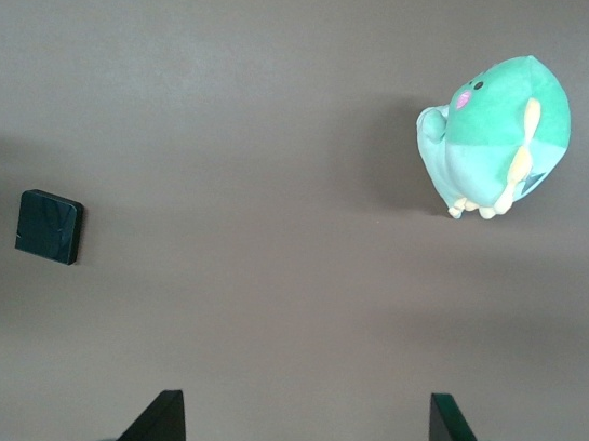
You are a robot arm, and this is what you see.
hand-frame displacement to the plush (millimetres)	right by 139; up by 125; forward by 198
